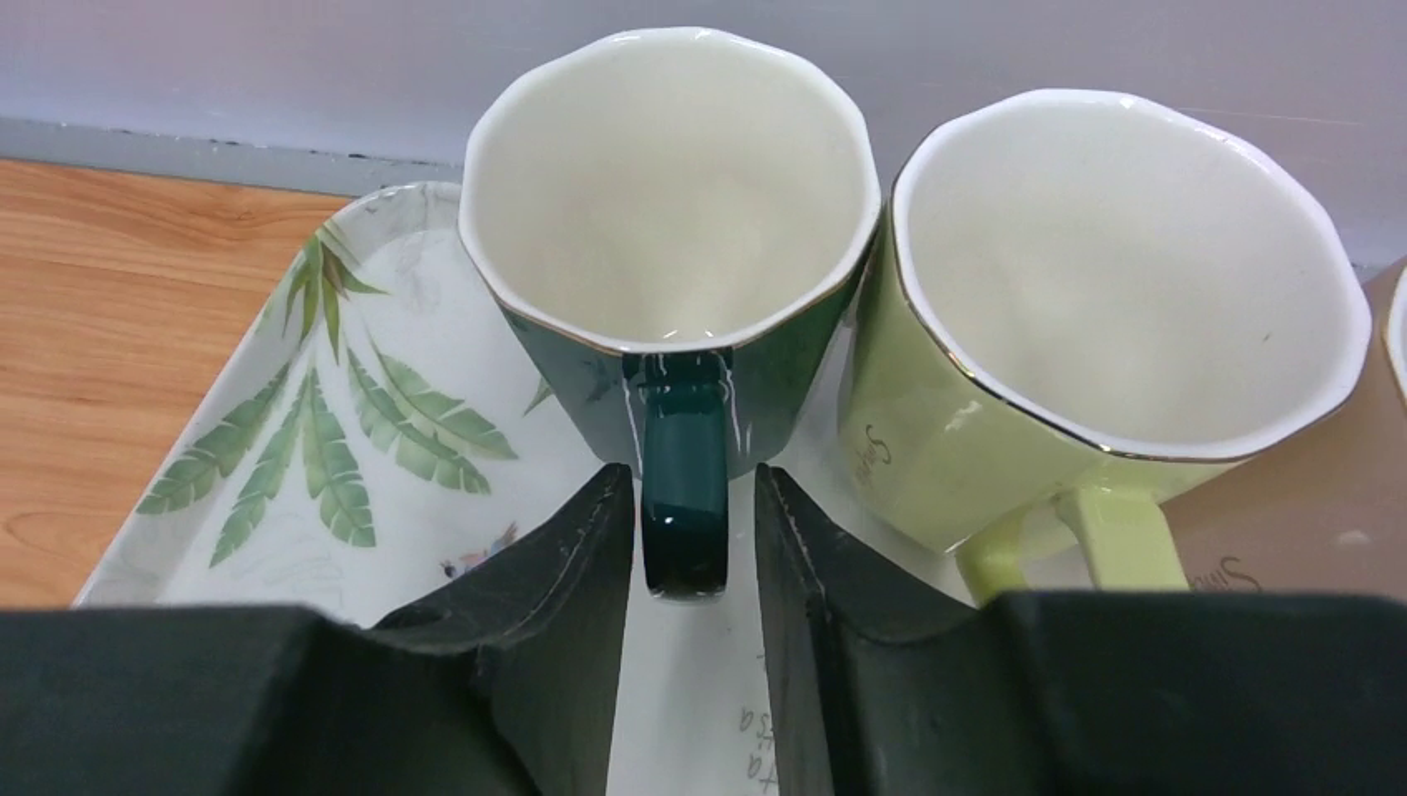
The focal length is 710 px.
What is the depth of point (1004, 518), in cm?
15.0
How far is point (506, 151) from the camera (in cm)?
14.1
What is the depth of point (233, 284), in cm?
27.8
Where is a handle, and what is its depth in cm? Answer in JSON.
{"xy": [686, 431], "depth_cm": 12.7}
